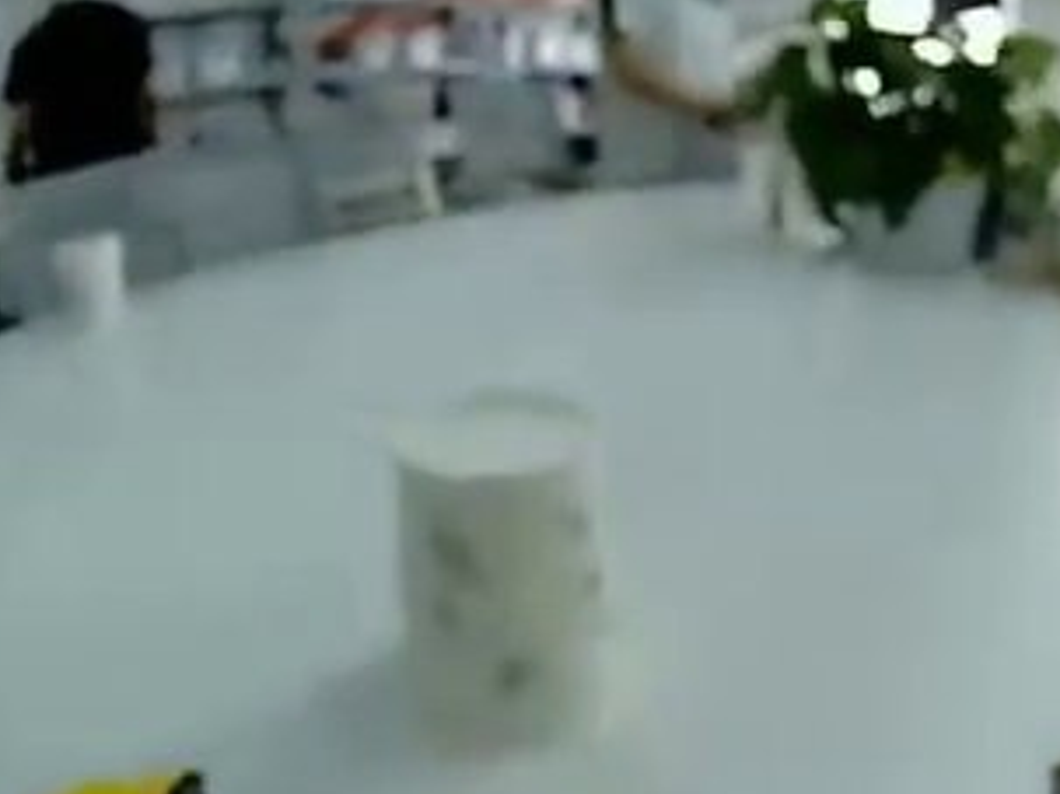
Q: Which 3D move takes the potted green plant seen at (918, 127) to the patterned white paper cup seen at (498, 564), stated as camera left/right, up/down and forward/back distances?
[1] left 0.322 m / down 0.346 m / back 0.445 m
[2] right 0.322 m / up 0.346 m / back 0.445 m
[3] left 0.322 m / up 0.346 m / back 0.445 m
[4] right 0.322 m / down 0.346 m / back 0.445 m
A: 1
Q: Assess: is the patterned white paper cup too wide for a finger spread of 0.04 m?
[1] Yes
[2] No
A: 1
